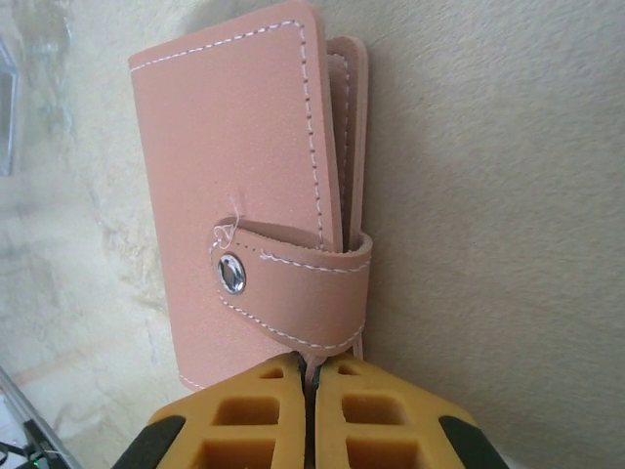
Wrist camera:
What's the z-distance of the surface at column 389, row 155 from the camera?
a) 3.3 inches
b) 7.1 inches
a) 3.3 inches
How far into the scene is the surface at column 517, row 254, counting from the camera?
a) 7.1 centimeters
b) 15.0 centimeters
a) 7.1 centimeters
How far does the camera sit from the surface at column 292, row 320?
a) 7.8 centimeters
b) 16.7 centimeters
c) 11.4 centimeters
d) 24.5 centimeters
a) 7.8 centimeters
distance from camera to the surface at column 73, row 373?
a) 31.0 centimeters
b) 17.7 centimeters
a) 31.0 centimeters
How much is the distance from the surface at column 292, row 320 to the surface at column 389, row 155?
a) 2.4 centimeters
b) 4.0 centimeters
b) 4.0 centimeters
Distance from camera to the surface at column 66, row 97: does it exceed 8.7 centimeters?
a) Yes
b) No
a) Yes
